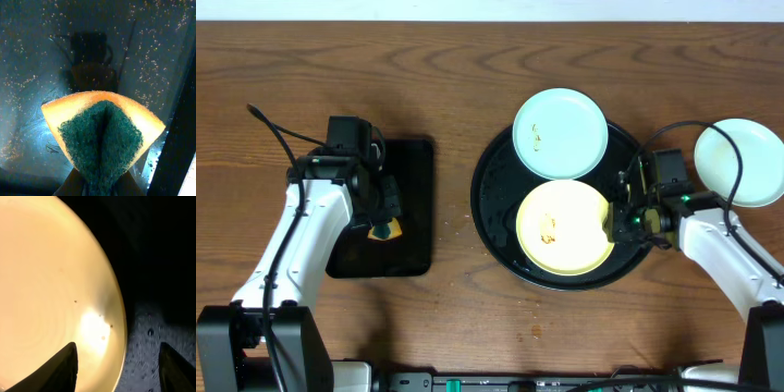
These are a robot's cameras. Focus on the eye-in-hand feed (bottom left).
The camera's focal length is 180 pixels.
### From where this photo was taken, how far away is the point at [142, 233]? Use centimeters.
Approximately 10 cm.

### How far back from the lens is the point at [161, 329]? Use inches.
Approximately 4 in.

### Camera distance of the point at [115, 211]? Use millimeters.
Approximately 107 mm.

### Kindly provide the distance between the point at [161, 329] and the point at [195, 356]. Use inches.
Approximately 1 in.

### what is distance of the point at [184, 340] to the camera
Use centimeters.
Approximately 11 cm.

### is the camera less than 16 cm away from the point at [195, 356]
Yes.

